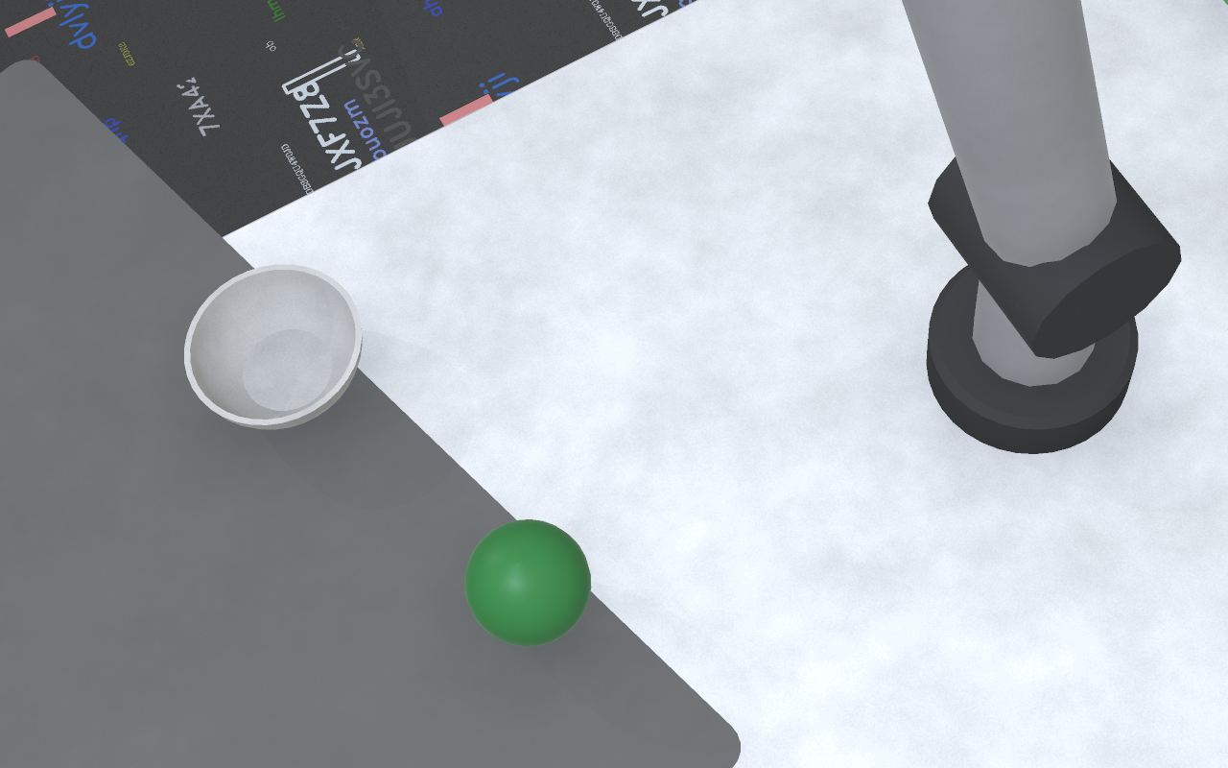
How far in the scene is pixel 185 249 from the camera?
1013 mm

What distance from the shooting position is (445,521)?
0.930 m

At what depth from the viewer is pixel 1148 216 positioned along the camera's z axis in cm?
79.6

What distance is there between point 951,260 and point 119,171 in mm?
436

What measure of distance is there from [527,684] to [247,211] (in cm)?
134.3

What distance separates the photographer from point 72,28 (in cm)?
228.0

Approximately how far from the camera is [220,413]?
93.1 cm

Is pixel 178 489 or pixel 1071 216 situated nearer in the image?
pixel 1071 216

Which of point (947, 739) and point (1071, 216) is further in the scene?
point (947, 739)

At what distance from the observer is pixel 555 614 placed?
86.0cm

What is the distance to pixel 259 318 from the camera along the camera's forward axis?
0.978 meters

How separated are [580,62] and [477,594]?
31.9cm

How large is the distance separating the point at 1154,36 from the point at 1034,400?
0.238 m

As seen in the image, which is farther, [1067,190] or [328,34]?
[328,34]

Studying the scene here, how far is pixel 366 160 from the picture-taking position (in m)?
2.156

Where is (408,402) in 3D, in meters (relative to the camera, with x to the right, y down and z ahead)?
(-0.101, 0.009, 0.961)

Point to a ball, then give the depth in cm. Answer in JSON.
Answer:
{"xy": [528, 583], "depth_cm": 85.4}

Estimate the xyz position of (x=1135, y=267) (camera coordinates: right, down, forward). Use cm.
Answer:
(21.0, -4.7, 79.1)
